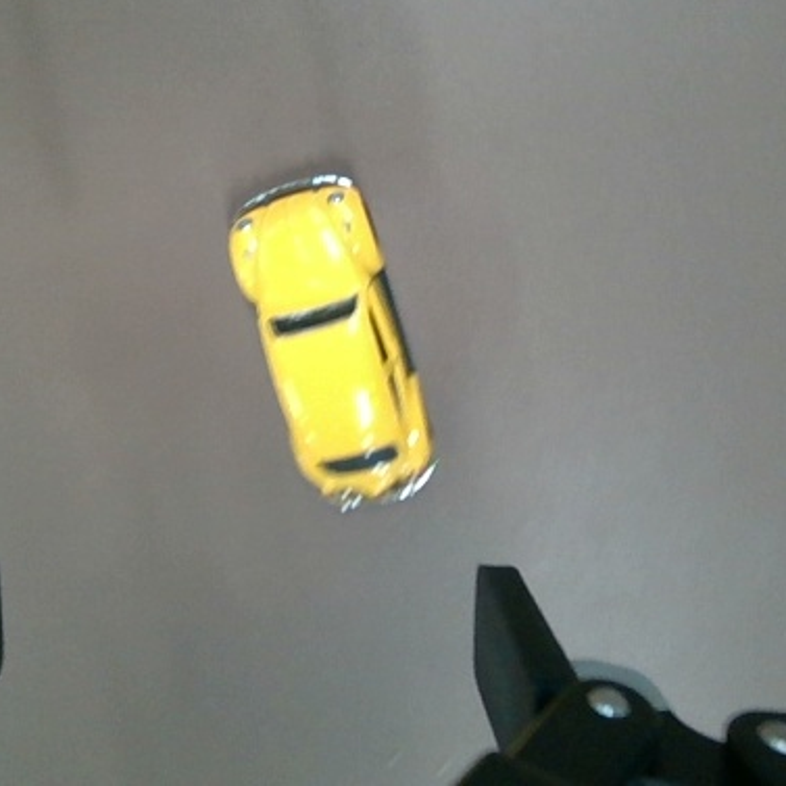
* **forward gap from fingertips along the gripper's axis to the yellow beetle car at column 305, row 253 (centimeters):** 9.5
* **the yellow beetle car lateral position vs fingertips (centimeters):** right by 1.4
* **EE vertical move in image to aim at the yellow beetle car:** up
